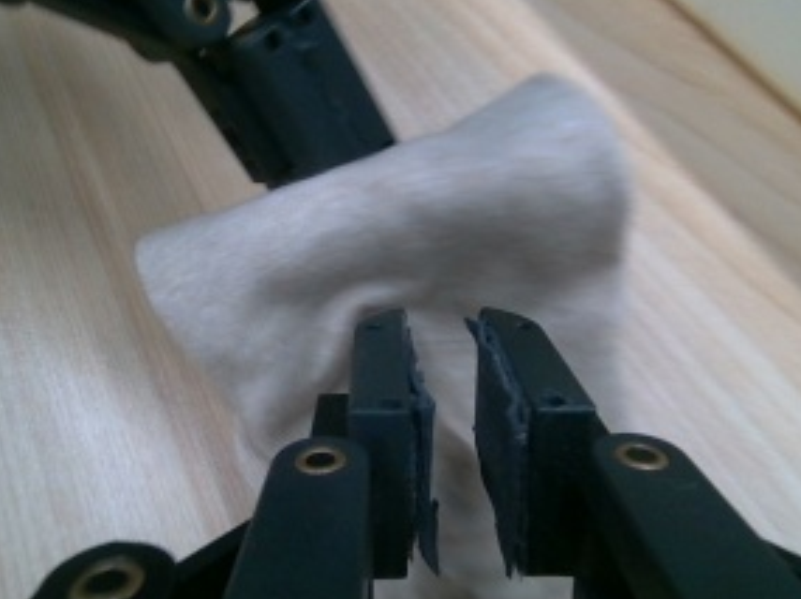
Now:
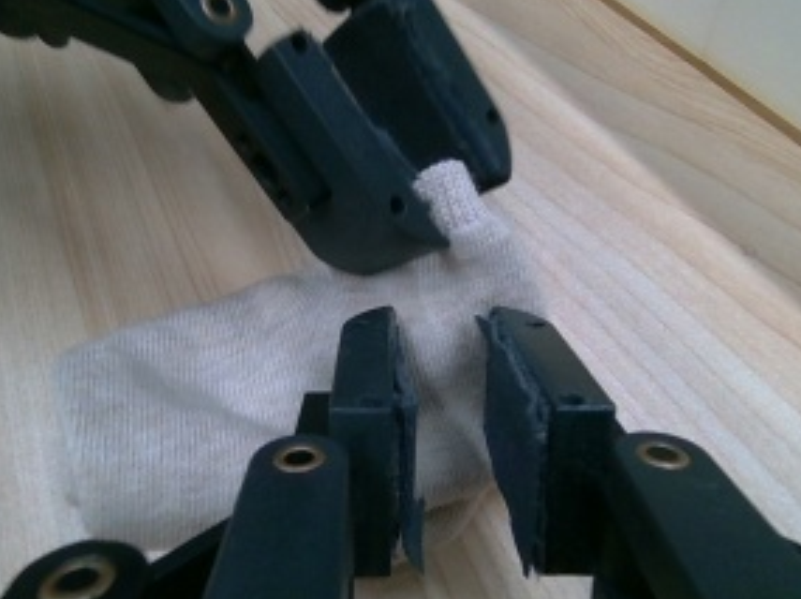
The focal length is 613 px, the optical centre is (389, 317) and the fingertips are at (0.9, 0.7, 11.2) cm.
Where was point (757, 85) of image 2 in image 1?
[751, 52]
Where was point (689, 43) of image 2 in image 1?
[689, 4]
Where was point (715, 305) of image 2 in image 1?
[707, 266]
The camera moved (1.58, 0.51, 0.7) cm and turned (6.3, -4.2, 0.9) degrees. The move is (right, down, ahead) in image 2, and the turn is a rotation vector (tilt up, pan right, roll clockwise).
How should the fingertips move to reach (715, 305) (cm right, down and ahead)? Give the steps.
Same point in image 1: (707, 266)
Lens distortion: small
Corrected for the turn = (707, 266) rotated by (-6.3, 4.2, -0.9) degrees = (765, 327)
Disparity in x = 765 - 715 = 50 px
Pixels from centre = 765 - 389 = 376 px
Depth = (focal length * move right - pixels from centre * move ahead) / disparity = (613 * 1.58 - 376 * 0.7) / 50 = (968.54 - 263.2) / 50 = 705.34 / 50 = 14.1 cm
Right of the camera = (x - centre x) * depth / focal length = (715 - 389) * 14.1 / 613 = 7.5 cm
Down from the camera = (y - centre y) * depth / focal length = (305 - 317) * 14.1 / 613 = -0.3 cm
From the fingertips = (right, down, depth) - fingertips = (7.5, -0.3, 14.1) - (0.9, 0.7, 11.2) = (6.6, -1.0, 2.9) cm
Between the fingers? no
